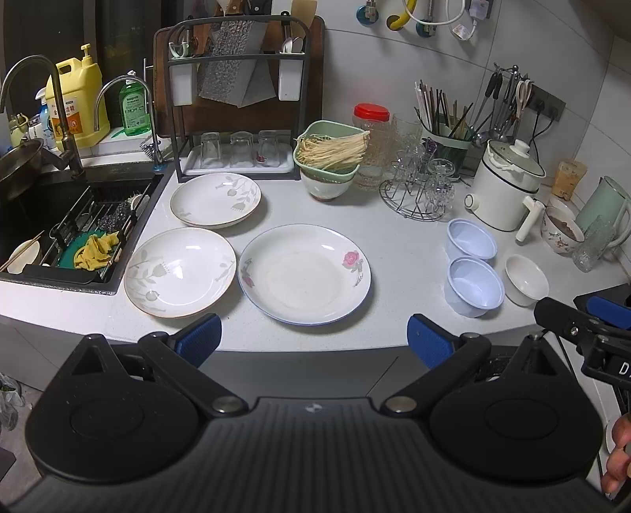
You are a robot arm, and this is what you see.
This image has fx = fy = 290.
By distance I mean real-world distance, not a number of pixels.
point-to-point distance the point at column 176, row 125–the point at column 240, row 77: 21.8 centimeters
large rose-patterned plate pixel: column 305, row 273
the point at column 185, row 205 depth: 56.0 centimeters
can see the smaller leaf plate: Yep
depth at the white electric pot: 57.1 centimeters
